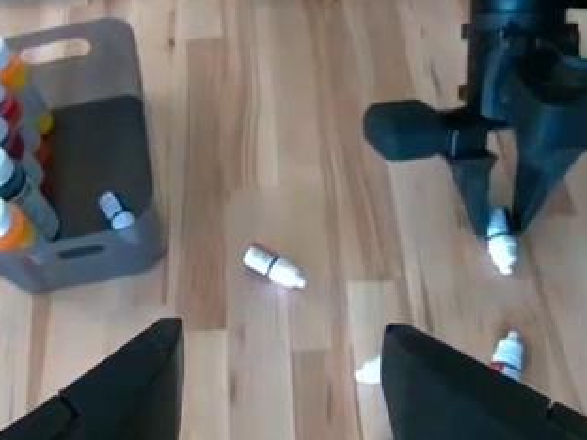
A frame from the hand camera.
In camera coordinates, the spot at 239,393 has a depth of 0.41 m.
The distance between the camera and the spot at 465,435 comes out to 0.08 m.
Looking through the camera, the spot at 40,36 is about 0.47 m away.
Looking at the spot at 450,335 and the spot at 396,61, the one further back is the spot at 396,61.
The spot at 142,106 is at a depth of 0.54 m.
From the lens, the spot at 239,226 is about 0.48 m away.
